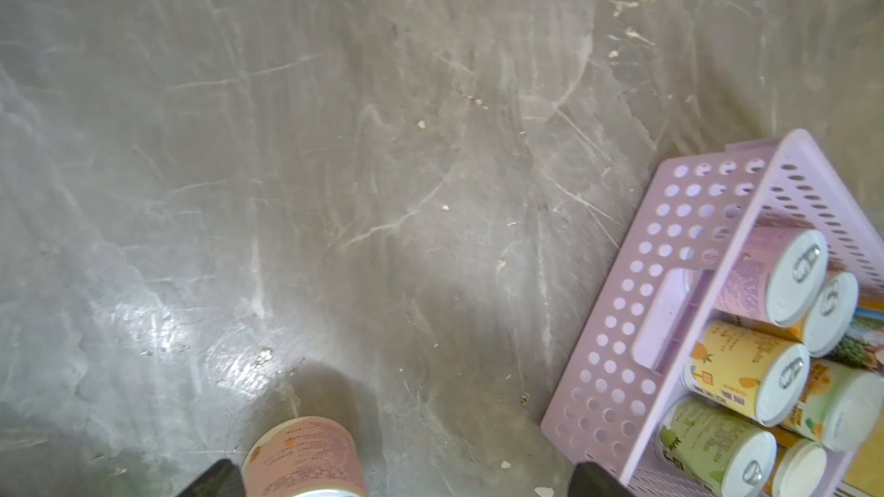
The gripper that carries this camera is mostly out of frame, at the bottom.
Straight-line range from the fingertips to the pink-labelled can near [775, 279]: 349 mm.
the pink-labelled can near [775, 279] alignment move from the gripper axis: Right 296 mm, down 32 mm.
